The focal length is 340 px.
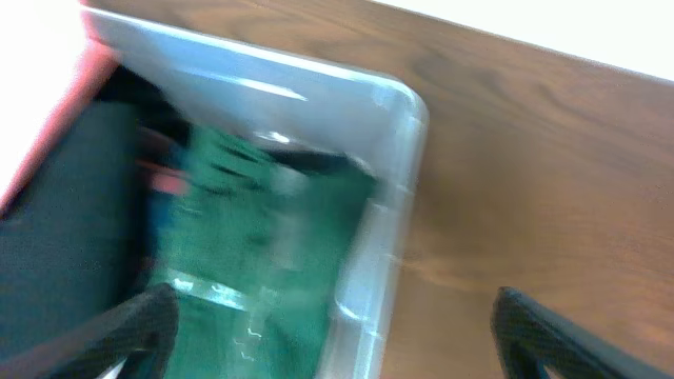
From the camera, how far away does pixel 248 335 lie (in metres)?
0.223

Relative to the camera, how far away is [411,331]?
0.345m

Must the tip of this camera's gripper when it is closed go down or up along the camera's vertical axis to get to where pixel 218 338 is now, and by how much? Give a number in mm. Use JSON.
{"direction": "down", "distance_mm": 62}

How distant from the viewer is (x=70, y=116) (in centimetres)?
22.6

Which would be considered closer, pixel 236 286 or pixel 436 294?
pixel 236 286

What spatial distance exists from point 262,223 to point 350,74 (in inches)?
5.67

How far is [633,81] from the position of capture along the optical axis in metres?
0.460

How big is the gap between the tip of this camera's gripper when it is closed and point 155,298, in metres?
0.046

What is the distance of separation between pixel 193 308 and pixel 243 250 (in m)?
0.054

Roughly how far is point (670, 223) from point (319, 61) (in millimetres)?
464

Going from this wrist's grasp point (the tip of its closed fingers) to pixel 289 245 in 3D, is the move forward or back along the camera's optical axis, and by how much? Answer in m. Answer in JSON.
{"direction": "forward", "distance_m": 0.121}

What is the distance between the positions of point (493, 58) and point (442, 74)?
7.8 cm

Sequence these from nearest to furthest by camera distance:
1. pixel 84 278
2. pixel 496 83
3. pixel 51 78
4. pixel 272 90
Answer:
pixel 84 278, pixel 51 78, pixel 272 90, pixel 496 83

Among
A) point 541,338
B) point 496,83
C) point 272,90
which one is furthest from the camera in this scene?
point 496,83

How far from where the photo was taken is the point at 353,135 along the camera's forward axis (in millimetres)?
350

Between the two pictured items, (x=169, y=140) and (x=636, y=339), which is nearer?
(x=169, y=140)

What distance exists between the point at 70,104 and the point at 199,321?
0.556ft

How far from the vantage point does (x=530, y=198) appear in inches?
15.68

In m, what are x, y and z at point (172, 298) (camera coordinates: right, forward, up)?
(-0.043, 0.091, -0.030)

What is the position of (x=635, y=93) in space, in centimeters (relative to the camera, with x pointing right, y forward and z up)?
(40.5, 45.5, 12.8)

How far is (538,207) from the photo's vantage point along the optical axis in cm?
39.5

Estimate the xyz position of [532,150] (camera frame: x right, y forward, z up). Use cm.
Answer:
(24.4, 41.8, 4.7)

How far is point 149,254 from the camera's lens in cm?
23.2

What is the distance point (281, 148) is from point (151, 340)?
12.45 inches

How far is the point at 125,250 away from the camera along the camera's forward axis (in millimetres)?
216

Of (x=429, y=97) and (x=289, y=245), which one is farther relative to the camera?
(x=429, y=97)

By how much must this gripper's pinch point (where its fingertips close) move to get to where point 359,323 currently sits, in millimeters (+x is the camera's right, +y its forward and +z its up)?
(18, 138, -58)
